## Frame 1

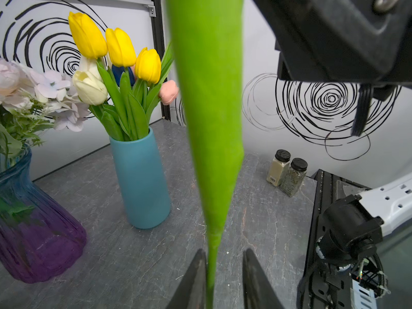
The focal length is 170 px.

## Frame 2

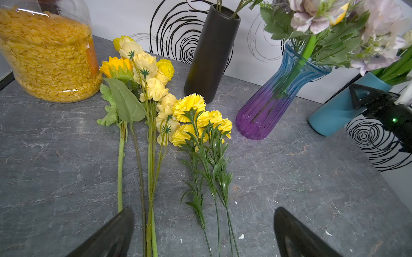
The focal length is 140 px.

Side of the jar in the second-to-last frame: right.
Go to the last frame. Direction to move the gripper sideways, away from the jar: right.
